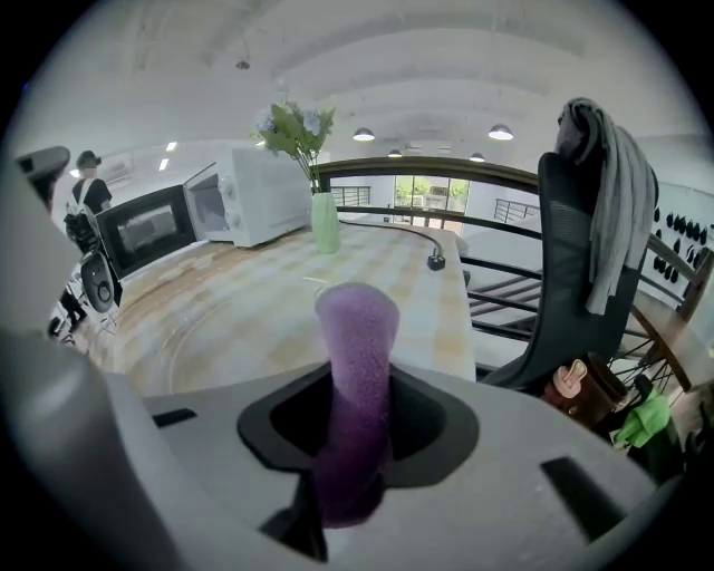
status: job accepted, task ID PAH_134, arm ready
Please determine whether the spot at 241,334 is closer to the camera than pixel 460,244.
Answer: yep
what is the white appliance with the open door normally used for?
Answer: heating food
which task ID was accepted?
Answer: PAH_134
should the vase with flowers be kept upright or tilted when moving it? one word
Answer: Upright
Which is further off, pixel 461,307 or pixel 237,160?
Answer: pixel 237,160
The purple cloth at 355,325 — depth? Round it.
Answer: around 0.09 meters
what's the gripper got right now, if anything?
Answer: It's holding a fuzzy purple object that looks soft.
